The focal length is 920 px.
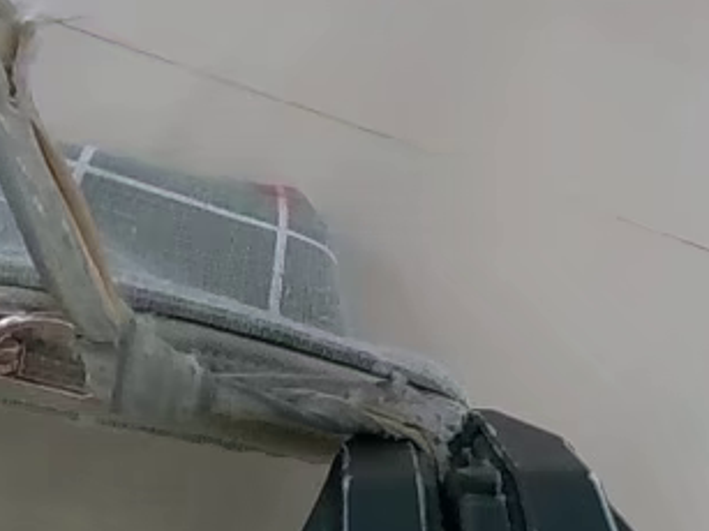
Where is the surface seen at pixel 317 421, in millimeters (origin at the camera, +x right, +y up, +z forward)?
(-3, -15, 86)

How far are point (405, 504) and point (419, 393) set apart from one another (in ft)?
0.07

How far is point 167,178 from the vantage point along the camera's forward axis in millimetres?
156

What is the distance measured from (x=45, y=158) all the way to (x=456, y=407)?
0.146ft

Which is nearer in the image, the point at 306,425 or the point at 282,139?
the point at 306,425

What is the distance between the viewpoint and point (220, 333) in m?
0.09

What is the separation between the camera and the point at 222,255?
13.5cm

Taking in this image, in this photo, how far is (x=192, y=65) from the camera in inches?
8.16

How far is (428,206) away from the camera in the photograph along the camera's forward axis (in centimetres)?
18.7

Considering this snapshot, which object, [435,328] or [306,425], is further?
[435,328]

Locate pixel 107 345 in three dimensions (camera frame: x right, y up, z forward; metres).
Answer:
(-0.022, -0.007, 0.082)

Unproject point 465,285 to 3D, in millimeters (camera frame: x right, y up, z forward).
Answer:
(21, -4, 171)

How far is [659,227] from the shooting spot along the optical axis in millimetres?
198

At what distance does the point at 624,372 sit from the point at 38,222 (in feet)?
0.38

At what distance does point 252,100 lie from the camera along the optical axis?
202 millimetres

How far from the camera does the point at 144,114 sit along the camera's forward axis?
7.52 inches

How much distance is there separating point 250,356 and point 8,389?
0.03 metres

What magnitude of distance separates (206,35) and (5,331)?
5.67 inches

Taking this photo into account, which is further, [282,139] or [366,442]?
[282,139]

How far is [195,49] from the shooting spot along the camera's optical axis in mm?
212

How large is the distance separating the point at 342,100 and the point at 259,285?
89mm
